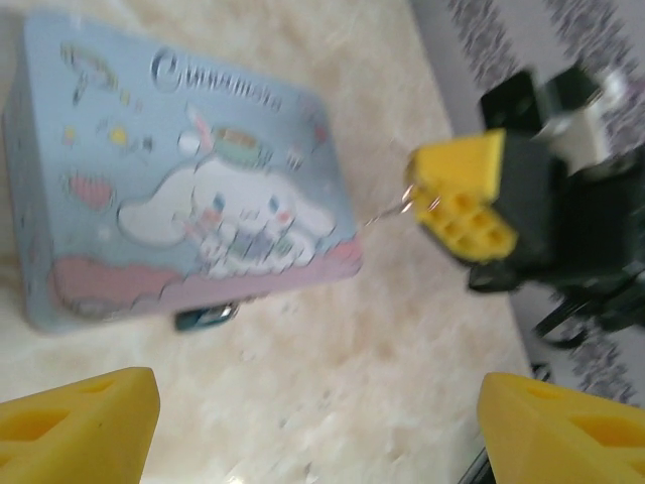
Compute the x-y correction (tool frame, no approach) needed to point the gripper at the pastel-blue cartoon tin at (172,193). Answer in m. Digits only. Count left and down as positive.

[0.065, -0.016]

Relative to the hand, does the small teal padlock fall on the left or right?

left

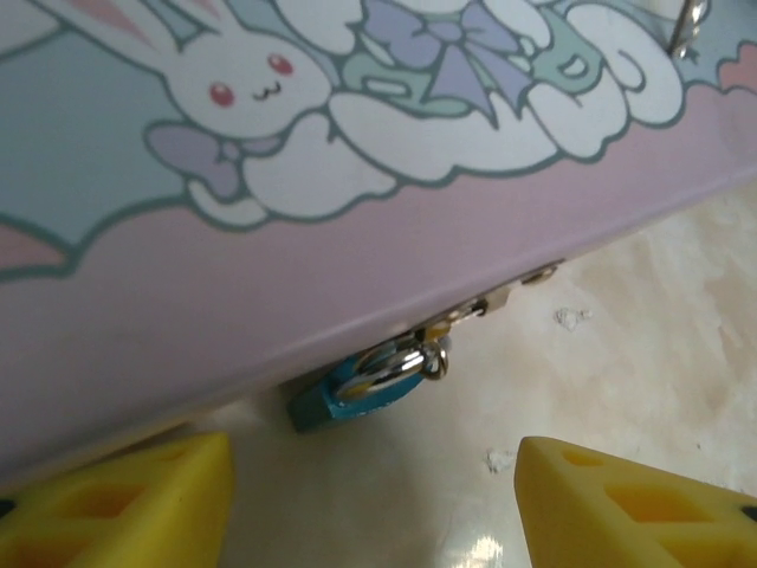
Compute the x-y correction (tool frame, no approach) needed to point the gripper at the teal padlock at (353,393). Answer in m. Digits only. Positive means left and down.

[0.004, -0.013]

